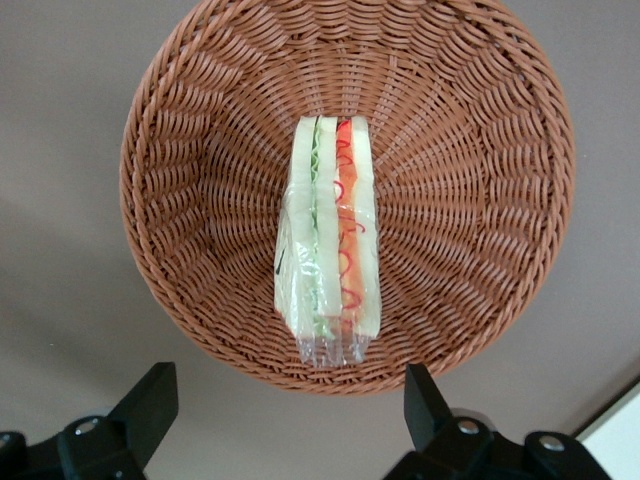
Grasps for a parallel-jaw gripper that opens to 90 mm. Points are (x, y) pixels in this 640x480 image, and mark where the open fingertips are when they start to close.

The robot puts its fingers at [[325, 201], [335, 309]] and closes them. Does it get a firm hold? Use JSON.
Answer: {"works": false, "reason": "finger_hits_object"}

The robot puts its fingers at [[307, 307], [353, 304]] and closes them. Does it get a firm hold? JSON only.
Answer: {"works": false, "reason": "too_narrow"}

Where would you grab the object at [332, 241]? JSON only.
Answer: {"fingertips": [[253, 265], [408, 264]]}

